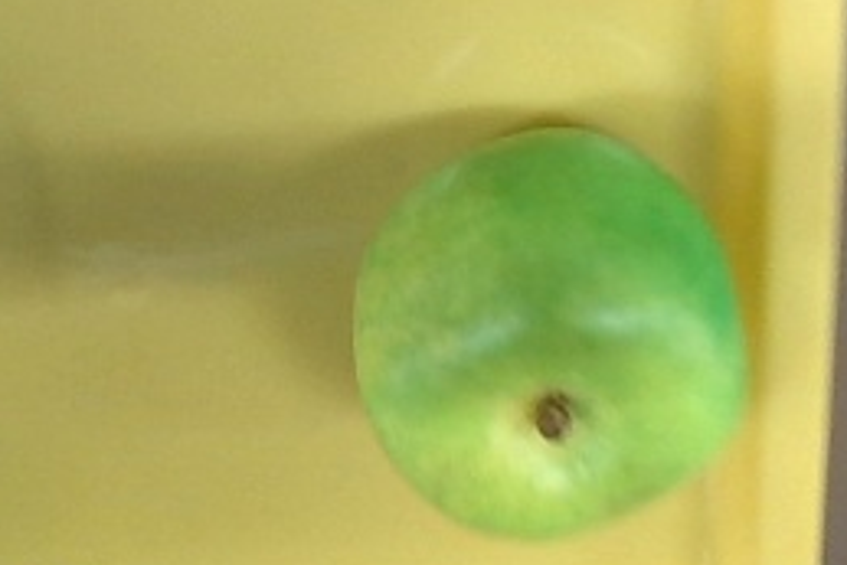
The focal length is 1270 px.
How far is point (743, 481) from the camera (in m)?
0.30
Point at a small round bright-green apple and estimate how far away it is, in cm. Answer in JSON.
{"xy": [551, 318], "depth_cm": 22.9}
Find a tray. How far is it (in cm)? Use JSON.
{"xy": [40, 70], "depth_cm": 28.4}
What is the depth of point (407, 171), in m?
0.29
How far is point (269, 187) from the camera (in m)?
0.29
